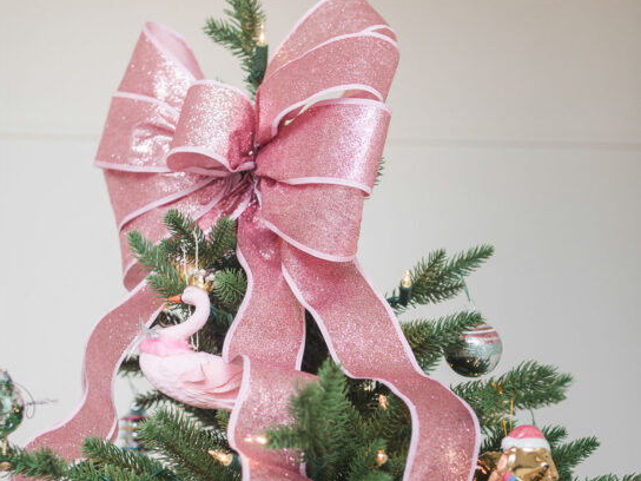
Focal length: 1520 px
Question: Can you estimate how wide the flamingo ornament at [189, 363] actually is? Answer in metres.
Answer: 0.08 m

